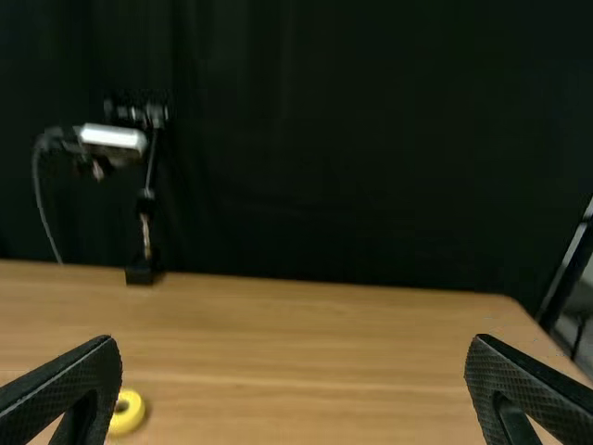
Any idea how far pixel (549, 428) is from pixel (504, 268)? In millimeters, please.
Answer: Approximately 838 mm.
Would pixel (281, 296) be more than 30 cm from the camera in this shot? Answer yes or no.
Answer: Yes.
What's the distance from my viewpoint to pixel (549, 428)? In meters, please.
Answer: I'd say 0.064 m.
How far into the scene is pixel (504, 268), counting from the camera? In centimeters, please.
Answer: Its depth is about 78.5 cm.
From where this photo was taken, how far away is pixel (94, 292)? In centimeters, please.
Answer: The camera is 60.2 cm from pixel (94, 292).
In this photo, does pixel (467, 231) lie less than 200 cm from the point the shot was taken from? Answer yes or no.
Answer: Yes.
